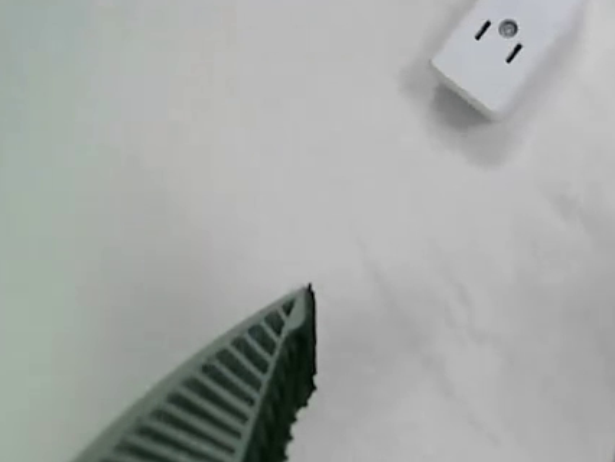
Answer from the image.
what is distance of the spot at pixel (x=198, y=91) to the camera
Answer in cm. about 26.6 cm
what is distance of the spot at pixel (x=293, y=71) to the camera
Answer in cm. about 24.9 cm
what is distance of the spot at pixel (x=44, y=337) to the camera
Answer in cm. about 30.3 cm
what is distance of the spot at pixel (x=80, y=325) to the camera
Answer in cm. about 29.5 cm
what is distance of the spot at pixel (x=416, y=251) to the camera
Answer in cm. about 23.1 cm
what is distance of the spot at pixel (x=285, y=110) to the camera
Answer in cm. about 25.1 cm
